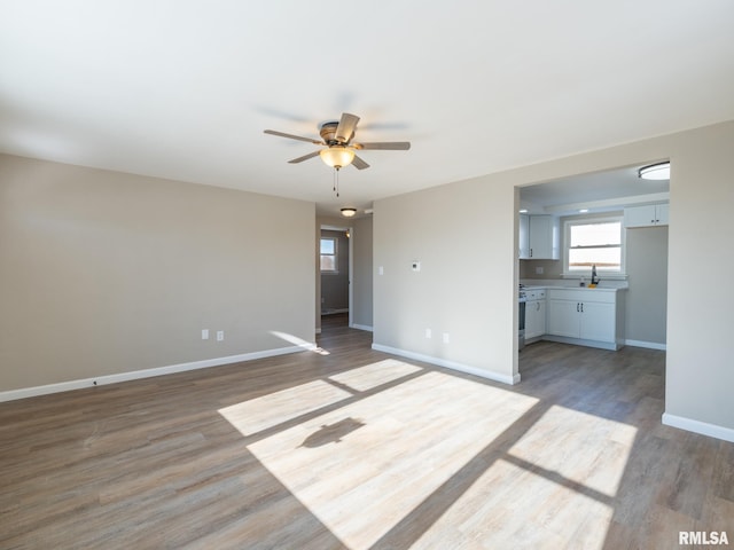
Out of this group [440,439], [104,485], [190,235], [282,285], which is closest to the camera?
[104,485]

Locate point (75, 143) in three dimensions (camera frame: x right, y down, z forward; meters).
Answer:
(-2.57, -1.16, 3.11)

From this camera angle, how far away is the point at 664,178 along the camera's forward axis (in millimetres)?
3660

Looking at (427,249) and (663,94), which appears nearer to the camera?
(663,94)

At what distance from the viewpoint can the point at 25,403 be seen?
11.0 feet

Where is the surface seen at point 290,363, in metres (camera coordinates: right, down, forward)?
(-1.03, 1.20, 4.75)

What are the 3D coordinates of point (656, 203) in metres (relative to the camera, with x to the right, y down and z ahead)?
(4.35, -1.08, 5.29)

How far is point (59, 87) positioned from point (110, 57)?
23.9 inches

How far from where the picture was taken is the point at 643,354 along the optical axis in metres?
5.17

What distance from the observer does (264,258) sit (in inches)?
203

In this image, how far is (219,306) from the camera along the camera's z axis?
4750 millimetres

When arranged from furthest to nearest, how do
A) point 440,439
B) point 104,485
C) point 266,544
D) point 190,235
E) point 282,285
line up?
1. point 282,285
2. point 190,235
3. point 440,439
4. point 104,485
5. point 266,544

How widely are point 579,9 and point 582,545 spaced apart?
2.39m

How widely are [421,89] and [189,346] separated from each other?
4.06m

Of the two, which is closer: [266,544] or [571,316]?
[266,544]

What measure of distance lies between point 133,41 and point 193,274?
127 inches

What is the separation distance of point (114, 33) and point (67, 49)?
13.5 inches

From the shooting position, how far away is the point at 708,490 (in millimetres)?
2029

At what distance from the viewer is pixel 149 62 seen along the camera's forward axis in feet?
6.20

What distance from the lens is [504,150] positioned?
3.25 meters

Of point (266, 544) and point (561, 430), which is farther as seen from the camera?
point (561, 430)

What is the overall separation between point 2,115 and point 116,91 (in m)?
1.12

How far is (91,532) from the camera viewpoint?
5.65 feet
